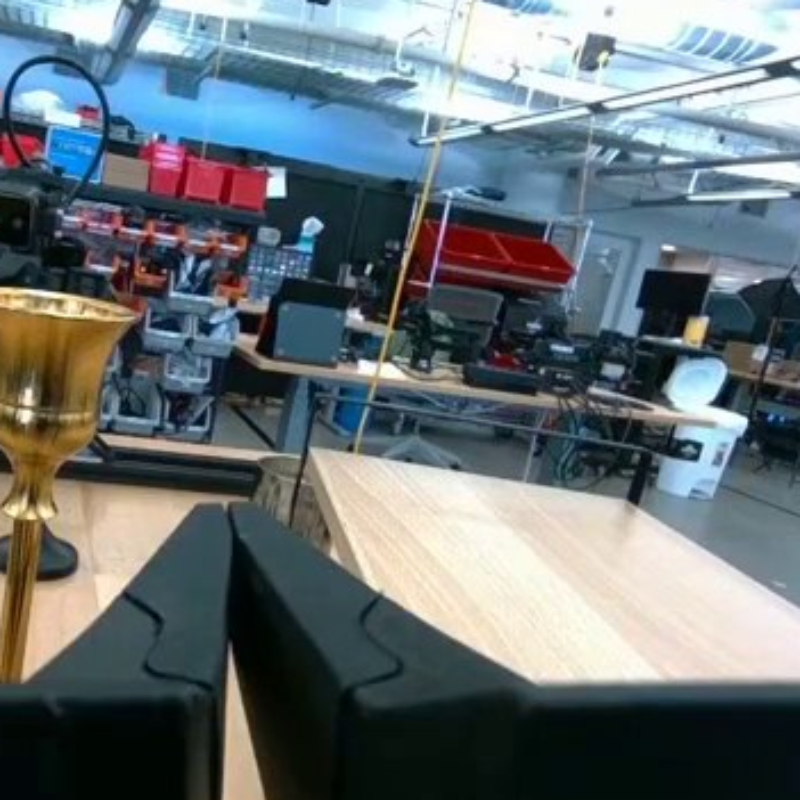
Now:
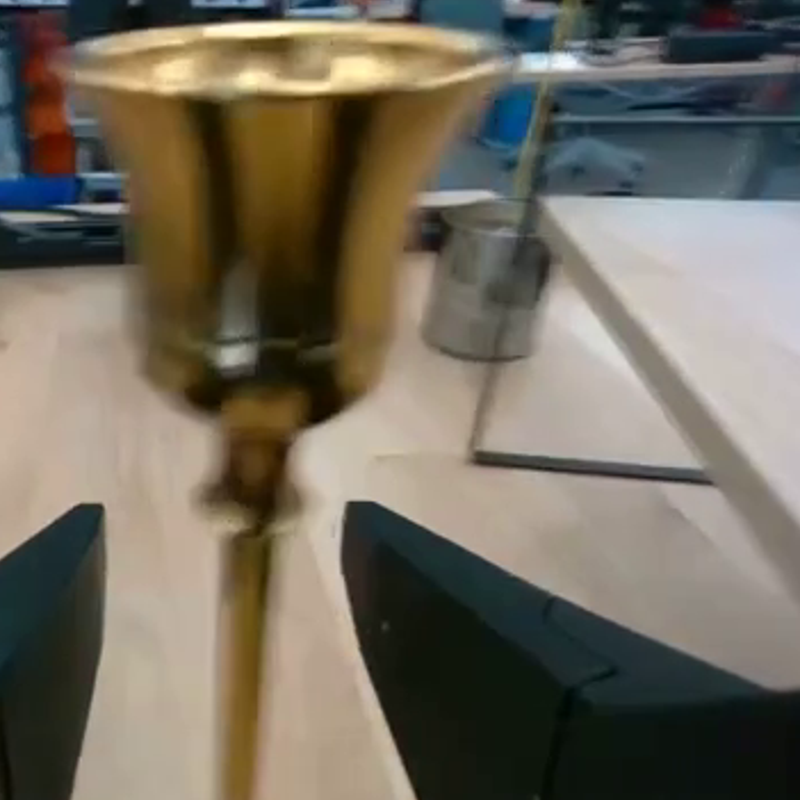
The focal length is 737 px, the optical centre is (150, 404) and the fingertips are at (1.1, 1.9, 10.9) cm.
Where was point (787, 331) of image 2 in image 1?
[430, 539]
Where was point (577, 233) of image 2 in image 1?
[325, 471]
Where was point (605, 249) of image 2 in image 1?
[338, 482]
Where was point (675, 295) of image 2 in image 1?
[368, 511]
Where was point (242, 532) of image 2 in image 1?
[18, 512]
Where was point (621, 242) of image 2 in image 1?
[351, 479]
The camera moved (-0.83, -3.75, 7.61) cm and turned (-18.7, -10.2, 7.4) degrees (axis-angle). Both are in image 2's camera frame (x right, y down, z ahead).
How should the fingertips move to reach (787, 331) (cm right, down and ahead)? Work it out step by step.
Match in image 1: (430, 539)
Lens distortion: small
Corrected for the turn = (430, 539) rotated by (18.7, 10.2, -7.4) degrees = (595, 247)
Disparity in x = 595 - 787 = -192 px
Pixels from centre = 595 - 150 = 445 px
Depth = (focal length * move right - pixels from centre * move ahead) / disparity = (737 * (-0.83) - 445 * 7.61) / (-192) = (-611.71 - 3386.45) / (-192) = -3998.16 / (-192) = 20.8 cm
Right of the camera ≈ 18.2 cm
Down from the camera ≈ -2.1 cm
Offset = (right, down, depth) - fingertips = (18.2, -2.1, 20.8) - (1.1, 1.9, 10.9) = (17.1, -4.0, 9.9) cm
Would closing now pinch that exact spot? no
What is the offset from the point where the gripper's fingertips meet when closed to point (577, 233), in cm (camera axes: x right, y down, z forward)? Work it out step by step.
Match in image 1: (325, 471)
Lens distortion: small
Corrected for the turn = (325, 471) rotated by (18.7, 10.2, -7.4) degrees = (471, 189)
Disparity in x = 471 - 577 = -106 px
Pixels from centre = 471 - 150 = 321 px
Depth = (focal length * move right - pixels from centre * move ahead) / disparity = (737 * (-0.83) - 321 * 7.61) / (-106) = (-611.71 - 2442.81) / (-106) = -3054.52 / (-106) = 28.8 cm
Right of the camera ≈ 16.9 cm
Down from the camera ≈ -6.8 cm
Offset = (right, down, depth) - fingertips = (16.9, -6.8, 28.8) - (1.1, 1.9, 10.9) = (15.8, -8.7, 17.9) cm
Would closing now pinch that exact spot? no
